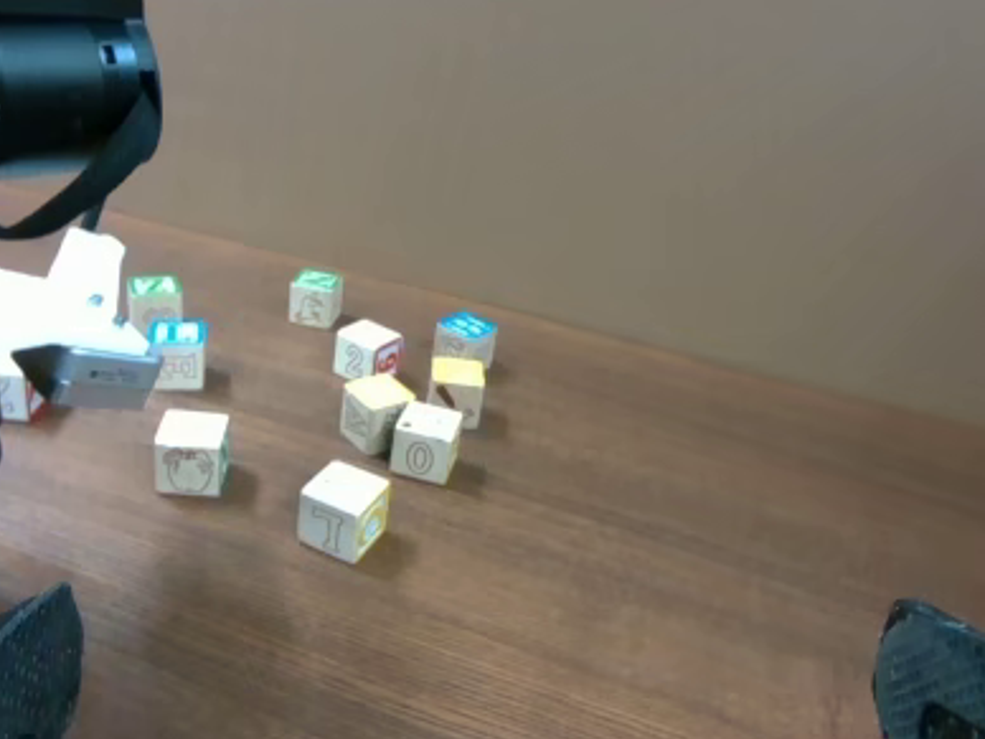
> Toward the small wooden cube at (191, 438): must the cream oval-marked cube at (343, 516) shift left or right in the frame?
Options: left | right
left
> Is advancing the gripper 30 inches enough to take its fingertips past the small wooden cube at (191, 438)?
Options: No | Yes
Yes
